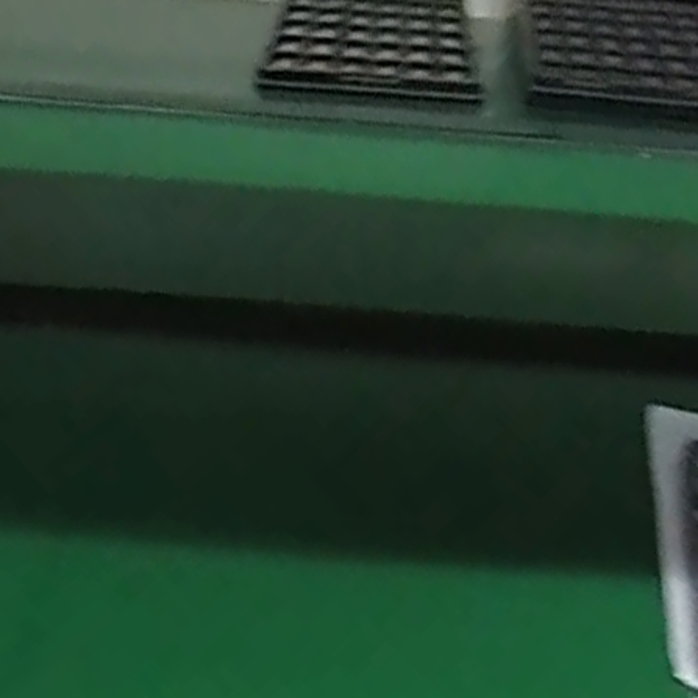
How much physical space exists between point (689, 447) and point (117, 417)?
38.7 cm

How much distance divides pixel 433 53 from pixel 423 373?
475 mm

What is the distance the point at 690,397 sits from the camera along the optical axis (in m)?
0.662

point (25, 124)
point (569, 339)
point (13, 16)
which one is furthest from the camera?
point (13, 16)

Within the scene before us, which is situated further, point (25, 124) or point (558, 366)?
point (25, 124)

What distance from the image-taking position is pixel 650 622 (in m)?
0.470

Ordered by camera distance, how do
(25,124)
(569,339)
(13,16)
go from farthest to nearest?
(13,16), (25,124), (569,339)

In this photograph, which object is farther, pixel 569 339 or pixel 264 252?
pixel 264 252

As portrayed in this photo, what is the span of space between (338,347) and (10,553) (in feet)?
0.920

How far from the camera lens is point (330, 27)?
3.641 feet

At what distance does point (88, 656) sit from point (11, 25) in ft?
3.169

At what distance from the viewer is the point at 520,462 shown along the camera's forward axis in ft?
2.388

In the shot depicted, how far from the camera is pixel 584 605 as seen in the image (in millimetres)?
479

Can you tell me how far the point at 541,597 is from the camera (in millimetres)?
482

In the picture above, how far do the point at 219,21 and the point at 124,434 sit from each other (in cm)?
80.1

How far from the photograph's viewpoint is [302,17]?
1.118 m

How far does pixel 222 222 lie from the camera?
0.863 m

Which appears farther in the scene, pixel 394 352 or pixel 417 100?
pixel 417 100

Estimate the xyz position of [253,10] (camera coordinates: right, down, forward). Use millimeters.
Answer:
(-127, -455, 1339)

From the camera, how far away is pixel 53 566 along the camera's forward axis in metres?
0.493

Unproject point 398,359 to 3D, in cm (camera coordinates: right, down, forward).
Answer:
(3.7, 0.8, 70.7)

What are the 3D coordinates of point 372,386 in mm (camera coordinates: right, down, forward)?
(18, 28, 716)

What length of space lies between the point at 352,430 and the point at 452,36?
1.811 ft
